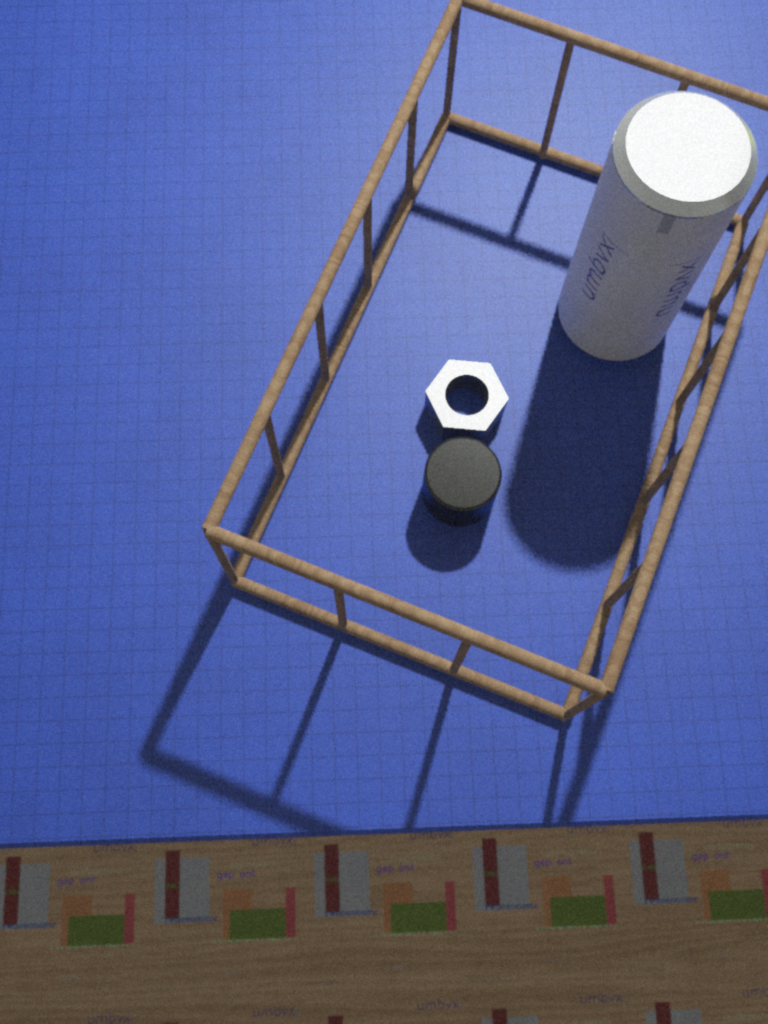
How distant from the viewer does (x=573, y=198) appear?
0.552m

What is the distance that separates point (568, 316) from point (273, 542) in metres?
0.169

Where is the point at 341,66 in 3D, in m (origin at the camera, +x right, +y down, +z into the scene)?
(-0.022, -0.227, 0.572)

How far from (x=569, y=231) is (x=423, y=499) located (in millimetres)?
156

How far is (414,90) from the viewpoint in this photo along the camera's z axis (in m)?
0.464

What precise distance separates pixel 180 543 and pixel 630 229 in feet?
0.764

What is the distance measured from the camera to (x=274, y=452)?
467 millimetres

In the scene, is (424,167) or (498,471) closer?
(498,471)

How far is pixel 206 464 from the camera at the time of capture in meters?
0.511

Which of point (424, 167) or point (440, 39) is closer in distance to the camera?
point (440, 39)

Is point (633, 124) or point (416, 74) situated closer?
point (633, 124)

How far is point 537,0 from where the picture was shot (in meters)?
0.585

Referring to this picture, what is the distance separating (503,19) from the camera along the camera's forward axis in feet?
1.569

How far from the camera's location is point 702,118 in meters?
0.409

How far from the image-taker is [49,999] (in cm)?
131.5

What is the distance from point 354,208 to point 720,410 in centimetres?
19.7

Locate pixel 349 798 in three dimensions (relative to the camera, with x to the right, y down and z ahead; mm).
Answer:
(-14, 120, 470)
